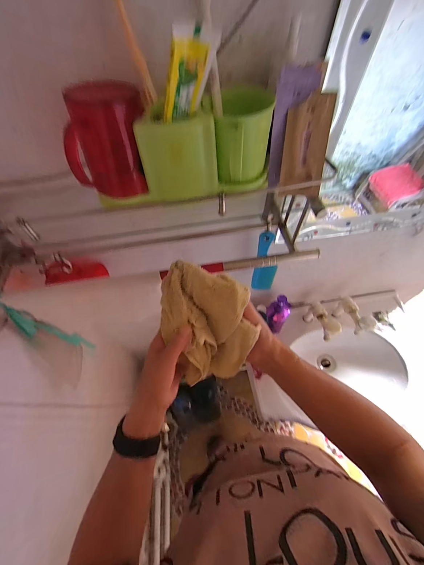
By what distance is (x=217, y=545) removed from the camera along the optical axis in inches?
8.53

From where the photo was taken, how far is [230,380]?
1355 millimetres

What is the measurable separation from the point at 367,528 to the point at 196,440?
1225 mm

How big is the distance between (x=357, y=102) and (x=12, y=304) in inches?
88.38

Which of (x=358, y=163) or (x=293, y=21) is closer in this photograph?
(x=293, y=21)

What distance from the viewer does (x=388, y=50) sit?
1.402 meters

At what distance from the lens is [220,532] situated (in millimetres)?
225

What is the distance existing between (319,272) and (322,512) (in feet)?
1.869

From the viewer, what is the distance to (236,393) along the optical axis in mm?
1329

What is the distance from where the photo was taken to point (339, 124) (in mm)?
352

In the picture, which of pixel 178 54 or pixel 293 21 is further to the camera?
pixel 293 21

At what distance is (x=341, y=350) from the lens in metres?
0.844

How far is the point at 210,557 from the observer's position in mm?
210

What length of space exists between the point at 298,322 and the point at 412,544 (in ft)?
2.285

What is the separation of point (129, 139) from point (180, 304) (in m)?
0.207

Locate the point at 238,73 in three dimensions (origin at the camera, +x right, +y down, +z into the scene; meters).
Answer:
(0.033, -0.260, 0.294)

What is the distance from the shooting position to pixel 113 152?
0.279 m

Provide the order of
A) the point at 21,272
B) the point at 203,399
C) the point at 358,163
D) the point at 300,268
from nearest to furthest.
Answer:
the point at 21,272, the point at 300,268, the point at 203,399, the point at 358,163

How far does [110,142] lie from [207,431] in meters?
1.366

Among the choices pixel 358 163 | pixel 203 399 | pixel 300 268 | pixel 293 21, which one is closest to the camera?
pixel 293 21

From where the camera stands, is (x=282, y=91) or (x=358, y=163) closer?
(x=282, y=91)

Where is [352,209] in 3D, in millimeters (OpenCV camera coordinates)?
(1175, -610, 1981)

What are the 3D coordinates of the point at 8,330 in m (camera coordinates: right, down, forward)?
(-0.391, 0.093, 0.454)
